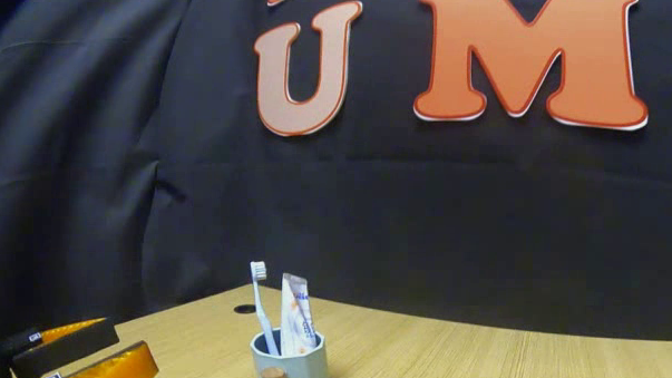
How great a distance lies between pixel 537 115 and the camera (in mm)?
406

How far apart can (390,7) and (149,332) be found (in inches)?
30.43

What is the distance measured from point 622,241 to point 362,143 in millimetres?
422

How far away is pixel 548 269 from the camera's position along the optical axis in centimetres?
41.7

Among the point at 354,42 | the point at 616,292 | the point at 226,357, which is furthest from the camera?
the point at 354,42

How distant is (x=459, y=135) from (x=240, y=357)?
0.493m

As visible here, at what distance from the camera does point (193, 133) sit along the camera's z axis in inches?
34.65

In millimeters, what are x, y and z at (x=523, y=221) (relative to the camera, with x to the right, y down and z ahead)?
(252, 45, 434)

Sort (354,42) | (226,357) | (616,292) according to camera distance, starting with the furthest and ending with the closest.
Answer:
(354,42)
(226,357)
(616,292)

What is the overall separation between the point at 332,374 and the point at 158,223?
767mm

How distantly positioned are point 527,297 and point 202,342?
544 millimetres

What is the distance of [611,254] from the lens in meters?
0.360

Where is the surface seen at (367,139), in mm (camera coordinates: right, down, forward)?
(46, -89, 567)

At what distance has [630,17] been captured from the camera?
0.311 m

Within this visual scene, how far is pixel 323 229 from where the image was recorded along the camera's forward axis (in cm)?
64.5

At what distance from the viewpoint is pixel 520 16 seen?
15.74 inches

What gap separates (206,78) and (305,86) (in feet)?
1.184

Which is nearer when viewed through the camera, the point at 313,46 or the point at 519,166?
the point at 519,166

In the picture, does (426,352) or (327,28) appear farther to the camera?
(327,28)

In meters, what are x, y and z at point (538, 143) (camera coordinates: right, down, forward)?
(0.256, -0.078, 0.409)

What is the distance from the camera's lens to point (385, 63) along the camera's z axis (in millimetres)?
534

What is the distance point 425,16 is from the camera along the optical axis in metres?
0.487

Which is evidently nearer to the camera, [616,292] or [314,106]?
[616,292]
